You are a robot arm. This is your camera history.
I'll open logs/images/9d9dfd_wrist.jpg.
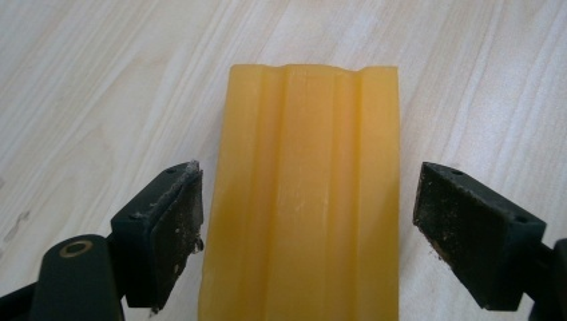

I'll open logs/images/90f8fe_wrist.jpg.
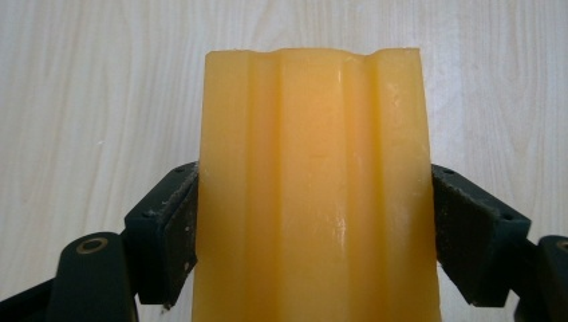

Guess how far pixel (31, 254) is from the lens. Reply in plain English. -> Maybe 210 mm.
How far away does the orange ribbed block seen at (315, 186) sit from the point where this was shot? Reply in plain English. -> Somewhere near 79 mm.
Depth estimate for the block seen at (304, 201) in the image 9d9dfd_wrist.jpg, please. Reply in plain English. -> Maybe 110 mm.
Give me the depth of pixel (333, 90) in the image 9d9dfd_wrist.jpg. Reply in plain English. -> 119 mm or so.
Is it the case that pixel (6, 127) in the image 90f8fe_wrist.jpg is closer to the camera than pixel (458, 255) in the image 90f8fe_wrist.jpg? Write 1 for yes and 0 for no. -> 0
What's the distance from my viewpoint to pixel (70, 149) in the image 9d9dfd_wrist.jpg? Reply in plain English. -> About 161 mm.
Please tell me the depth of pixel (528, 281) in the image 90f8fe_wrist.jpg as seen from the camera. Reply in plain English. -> Around 64 mm.
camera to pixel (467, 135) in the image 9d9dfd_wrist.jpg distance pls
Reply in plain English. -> About 138 mm.
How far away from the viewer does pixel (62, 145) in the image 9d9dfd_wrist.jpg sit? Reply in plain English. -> The camera is 162 mm from pixel (62, 145) in the image 9d9dfd_wrist.jpg.
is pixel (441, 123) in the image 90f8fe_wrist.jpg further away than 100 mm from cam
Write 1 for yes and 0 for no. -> 1
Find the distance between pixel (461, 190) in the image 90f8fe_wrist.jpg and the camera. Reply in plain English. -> It's about 75 mm away.
